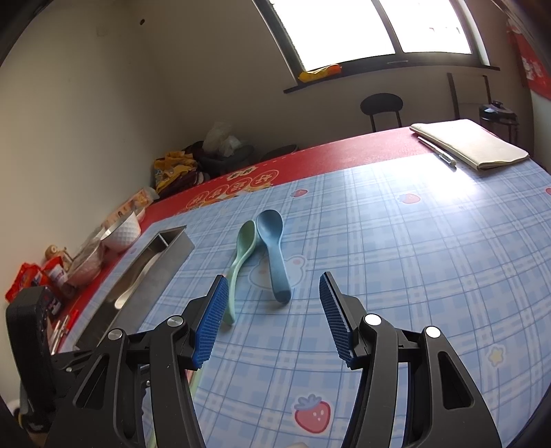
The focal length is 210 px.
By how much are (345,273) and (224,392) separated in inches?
5.83

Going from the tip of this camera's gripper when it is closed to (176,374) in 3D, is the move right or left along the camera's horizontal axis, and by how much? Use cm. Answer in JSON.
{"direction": "left", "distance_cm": 3.0}

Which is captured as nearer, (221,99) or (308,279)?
(308,279)

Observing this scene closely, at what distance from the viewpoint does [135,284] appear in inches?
11.76

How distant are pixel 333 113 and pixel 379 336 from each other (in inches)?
48.88

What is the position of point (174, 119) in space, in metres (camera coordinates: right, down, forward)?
(-0.676, -0.756, 1.222)

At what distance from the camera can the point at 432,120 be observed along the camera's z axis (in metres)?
0.863

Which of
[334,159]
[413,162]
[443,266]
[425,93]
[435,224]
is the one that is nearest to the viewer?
[443,266]

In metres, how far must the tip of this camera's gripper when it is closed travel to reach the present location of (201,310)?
0.055

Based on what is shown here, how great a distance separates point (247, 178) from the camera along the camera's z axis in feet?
1.747

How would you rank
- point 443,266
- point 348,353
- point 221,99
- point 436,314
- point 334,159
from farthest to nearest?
point 221,99 > point 334,159 > point 443,266 > point 436,314 > point 348,353

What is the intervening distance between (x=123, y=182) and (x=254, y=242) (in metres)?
1.000

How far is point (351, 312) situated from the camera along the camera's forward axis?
0.269 ft

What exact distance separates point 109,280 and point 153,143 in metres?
0.975

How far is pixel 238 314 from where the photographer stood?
0.637ft

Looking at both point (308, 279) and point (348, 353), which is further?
point (308, 279)

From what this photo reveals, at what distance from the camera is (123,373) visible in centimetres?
4.6

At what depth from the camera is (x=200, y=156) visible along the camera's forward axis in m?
1.091

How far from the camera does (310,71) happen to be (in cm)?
94.1

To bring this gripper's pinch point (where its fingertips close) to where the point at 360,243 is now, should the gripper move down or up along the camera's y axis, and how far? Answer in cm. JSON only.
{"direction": "up", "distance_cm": 2.2}

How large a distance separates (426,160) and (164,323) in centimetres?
39.1

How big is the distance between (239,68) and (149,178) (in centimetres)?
83.3

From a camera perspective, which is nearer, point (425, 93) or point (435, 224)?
point (435, 224)

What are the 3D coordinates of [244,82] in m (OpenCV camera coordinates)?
(-0.164, -0.872, 1.047)

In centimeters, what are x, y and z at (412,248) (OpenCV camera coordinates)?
(13.2, 1.8, 16.8)

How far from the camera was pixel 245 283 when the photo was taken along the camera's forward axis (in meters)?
0.227

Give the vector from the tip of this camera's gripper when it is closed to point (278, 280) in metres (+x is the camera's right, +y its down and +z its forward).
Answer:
(0.005, 0.010, 0.063)
